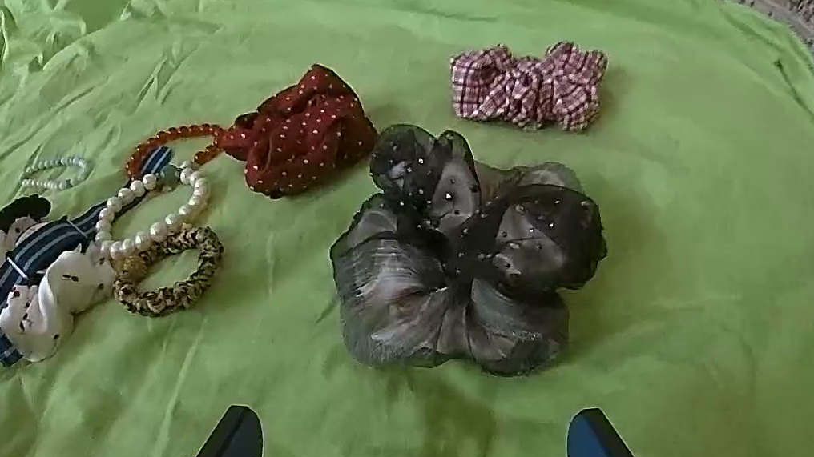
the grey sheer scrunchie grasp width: 7.8 cm
